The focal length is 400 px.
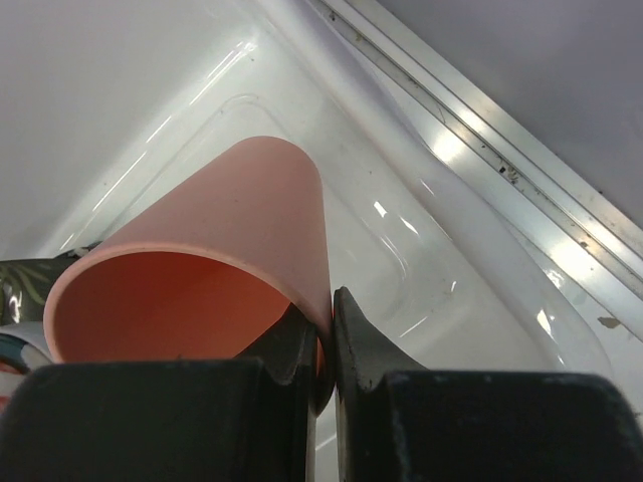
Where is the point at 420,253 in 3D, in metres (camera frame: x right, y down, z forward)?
(0.063, 0.004, 0.275)

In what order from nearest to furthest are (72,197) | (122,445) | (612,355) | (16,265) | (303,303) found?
(122,445), (303,303), (612,355), (16,265), (72,197)

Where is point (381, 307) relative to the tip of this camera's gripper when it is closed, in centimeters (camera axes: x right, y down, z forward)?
(3.9, 2.6, 13.8)

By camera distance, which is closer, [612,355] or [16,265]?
[612,355]

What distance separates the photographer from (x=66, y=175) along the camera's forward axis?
0.29 metres

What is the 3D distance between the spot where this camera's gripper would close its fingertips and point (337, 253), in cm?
14.2

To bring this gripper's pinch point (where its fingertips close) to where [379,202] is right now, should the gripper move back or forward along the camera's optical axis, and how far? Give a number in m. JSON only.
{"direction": "forward", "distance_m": 0.127}

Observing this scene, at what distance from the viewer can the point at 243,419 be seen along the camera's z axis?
3.5 centimetres

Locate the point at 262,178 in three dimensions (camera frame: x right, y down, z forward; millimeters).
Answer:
(-26, -27, 157)

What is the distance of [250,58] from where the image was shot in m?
0.28

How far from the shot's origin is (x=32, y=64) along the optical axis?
20.6 centimetres

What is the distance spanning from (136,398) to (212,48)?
0.973 ft

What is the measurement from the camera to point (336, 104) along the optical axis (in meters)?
0.27

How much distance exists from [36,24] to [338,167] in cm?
18.1

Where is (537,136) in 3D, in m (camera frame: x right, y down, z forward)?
(0.142, -0.076, 0.268)

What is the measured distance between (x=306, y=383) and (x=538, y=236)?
0.25 meters

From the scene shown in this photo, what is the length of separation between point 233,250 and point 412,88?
23.8cm

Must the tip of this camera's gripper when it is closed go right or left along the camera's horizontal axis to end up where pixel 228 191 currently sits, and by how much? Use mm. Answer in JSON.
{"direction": "left", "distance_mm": 33}

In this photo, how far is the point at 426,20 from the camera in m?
0.28

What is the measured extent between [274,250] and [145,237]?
33mm

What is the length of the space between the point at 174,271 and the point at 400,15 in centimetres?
25.4

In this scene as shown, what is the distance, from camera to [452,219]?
0.430 ft

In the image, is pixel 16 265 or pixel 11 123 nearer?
pixel 11 123

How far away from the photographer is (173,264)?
0.16 m

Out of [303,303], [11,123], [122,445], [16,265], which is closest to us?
[122,445]

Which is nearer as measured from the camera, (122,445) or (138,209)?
(122,445)

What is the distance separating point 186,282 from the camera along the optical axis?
0.16 meters
